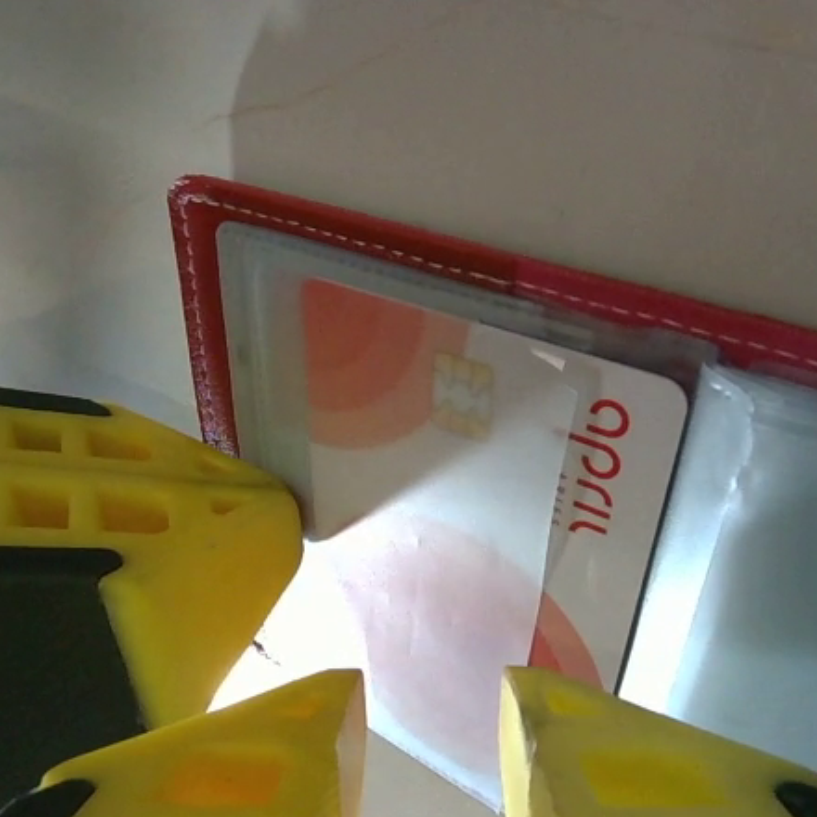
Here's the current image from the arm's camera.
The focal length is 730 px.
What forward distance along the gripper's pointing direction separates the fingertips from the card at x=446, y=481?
Around 2.4 cm
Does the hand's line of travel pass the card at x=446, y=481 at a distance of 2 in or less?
Yes
